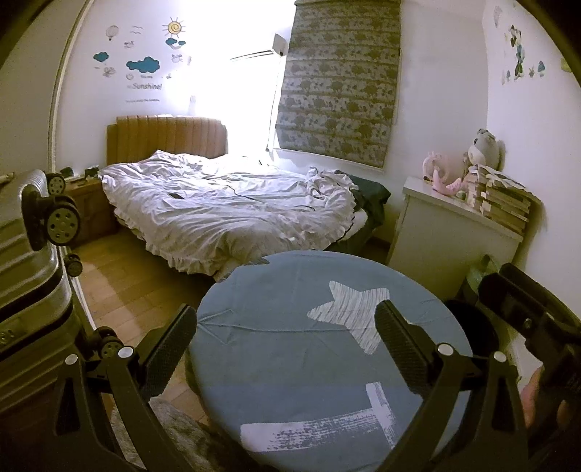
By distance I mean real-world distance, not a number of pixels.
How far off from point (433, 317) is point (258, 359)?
394 mm

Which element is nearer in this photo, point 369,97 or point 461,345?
point 461,345

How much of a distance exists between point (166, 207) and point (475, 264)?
4.975ft

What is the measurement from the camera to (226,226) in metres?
0.77

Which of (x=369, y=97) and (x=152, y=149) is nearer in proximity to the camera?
(x=369, y=97)

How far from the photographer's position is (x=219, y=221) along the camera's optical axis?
2.845ft

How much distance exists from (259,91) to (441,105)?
6.571ft

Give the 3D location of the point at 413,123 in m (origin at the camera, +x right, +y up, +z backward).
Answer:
(1.118, 1.039, -1.518)

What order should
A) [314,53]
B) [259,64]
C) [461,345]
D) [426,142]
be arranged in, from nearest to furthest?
[461,345], [426,142], [314,53], [259,64]

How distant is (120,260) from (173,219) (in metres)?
0.73

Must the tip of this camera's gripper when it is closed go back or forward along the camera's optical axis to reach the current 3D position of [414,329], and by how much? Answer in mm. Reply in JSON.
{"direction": "back", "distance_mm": 52}

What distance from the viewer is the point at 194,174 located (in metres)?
1.99

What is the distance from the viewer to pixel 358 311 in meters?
0.43

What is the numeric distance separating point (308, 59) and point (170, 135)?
5.578 ft

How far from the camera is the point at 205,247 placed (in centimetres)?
79.2

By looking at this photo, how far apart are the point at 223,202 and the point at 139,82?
1.79m

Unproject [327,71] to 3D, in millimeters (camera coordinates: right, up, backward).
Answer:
(425, 1723, -1733)

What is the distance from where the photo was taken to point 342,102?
1.80 meters

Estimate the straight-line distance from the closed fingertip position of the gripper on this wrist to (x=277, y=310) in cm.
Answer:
28.5

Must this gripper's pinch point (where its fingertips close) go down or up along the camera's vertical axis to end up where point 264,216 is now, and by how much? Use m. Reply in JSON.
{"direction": "up", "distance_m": 0.144}

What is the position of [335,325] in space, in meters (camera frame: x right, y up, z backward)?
(0.092, -0.151, -0.385)

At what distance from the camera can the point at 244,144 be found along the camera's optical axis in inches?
102.91

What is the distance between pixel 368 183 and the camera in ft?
5.94

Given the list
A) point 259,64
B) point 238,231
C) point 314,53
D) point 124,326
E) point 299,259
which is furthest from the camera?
point 259,64

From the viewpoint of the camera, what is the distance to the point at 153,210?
43.12 inches

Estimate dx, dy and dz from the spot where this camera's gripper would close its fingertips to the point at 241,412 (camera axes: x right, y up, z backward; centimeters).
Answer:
(-5.3, -17.2, -8.1)

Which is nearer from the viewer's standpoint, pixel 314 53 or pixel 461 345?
pixel 461 345
